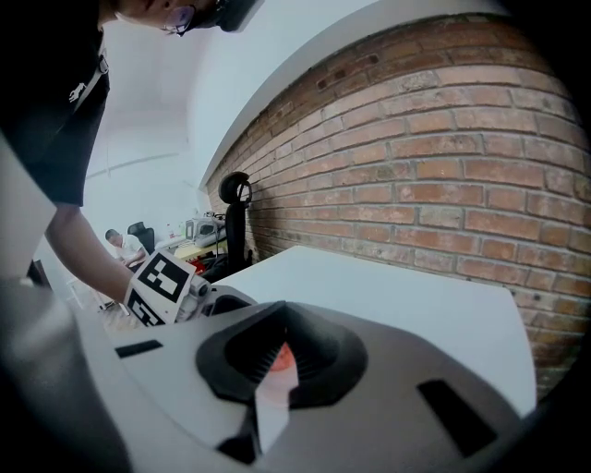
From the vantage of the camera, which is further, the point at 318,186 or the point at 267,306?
the point at 318,186

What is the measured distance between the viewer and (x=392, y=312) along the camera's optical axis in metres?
0.229

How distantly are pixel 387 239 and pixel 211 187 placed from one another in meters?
2.080

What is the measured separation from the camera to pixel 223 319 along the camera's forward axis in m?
0.075

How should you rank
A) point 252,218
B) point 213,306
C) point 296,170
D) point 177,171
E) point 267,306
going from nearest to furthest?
point 267,306 → point 213,306 → point 296,170 → point 252,218 → point 177,171

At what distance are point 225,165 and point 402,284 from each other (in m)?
1.423

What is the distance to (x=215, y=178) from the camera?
57.12 inches

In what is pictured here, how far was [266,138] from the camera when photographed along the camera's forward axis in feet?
2.031

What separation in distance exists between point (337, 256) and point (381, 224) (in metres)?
0.200

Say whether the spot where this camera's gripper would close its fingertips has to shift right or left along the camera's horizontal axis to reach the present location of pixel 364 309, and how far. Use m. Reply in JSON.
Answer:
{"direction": "right", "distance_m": 0.159}

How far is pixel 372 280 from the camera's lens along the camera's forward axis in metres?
0.341

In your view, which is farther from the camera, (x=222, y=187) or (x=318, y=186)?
(x=222, y=187)

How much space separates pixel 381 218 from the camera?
1.200ft

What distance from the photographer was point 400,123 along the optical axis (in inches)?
9.50

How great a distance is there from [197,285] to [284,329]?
135 millimetres

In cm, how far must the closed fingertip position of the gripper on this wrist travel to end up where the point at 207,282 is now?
13.4

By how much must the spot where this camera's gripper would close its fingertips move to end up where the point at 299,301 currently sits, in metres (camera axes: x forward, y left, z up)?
(0.219, -0.024, -0.109)

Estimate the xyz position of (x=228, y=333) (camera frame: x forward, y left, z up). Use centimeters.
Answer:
(6.1, 3.4, -5.1)

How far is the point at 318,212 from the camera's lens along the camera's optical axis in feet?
1.758

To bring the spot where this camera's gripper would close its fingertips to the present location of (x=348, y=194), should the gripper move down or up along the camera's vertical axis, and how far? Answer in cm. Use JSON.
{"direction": "up", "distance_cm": 18.6}

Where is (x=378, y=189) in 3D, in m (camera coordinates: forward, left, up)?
(0.349, -0.241, 0.130)

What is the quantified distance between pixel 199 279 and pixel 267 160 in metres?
0.679

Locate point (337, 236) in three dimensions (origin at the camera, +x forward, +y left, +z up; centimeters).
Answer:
(50.3, -16.5, -0.5)

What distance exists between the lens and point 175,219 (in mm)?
1813

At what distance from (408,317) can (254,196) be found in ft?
3.042

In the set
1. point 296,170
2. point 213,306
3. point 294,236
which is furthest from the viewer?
point 294,236

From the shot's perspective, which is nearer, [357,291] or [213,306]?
[213,306]
